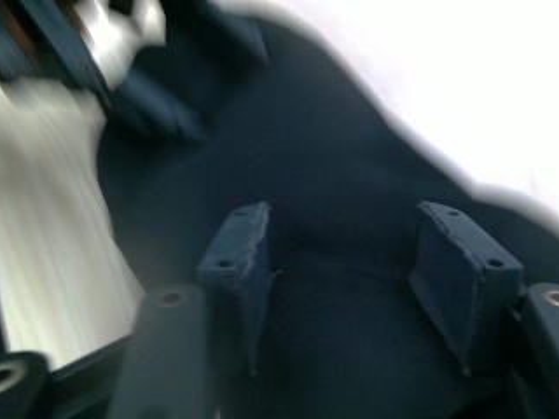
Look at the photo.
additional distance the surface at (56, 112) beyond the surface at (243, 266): 23.8 cm.
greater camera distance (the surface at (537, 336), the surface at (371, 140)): The surface at (371, 140).
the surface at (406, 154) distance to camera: 20.2 cm.
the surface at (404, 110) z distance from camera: 25.3 cm.
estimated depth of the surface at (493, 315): 7.1 cm.
